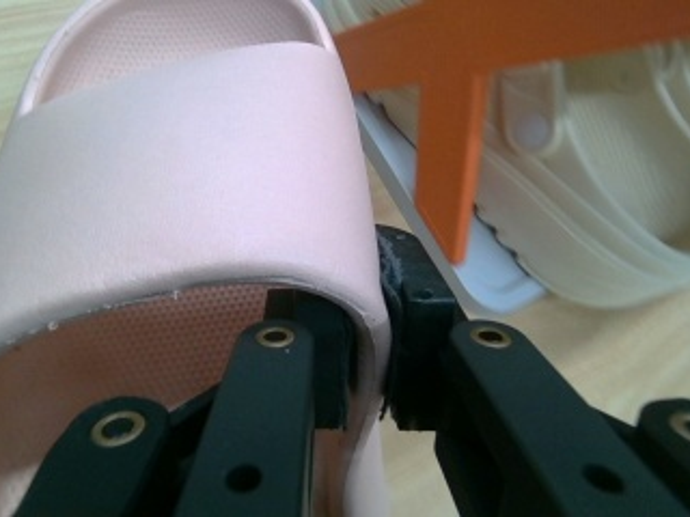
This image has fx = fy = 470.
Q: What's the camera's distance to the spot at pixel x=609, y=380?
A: 24.8 centimeters
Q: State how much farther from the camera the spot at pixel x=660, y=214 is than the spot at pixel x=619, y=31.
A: 10.3 centimeters
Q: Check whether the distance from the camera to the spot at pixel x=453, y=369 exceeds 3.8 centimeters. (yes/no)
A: yes
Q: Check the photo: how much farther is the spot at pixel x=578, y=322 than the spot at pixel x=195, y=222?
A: 18.4 centimeters
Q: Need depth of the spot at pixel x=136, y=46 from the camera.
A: 13.3 centimeters
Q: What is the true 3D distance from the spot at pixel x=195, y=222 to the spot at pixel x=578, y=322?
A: 23.8 centimeters
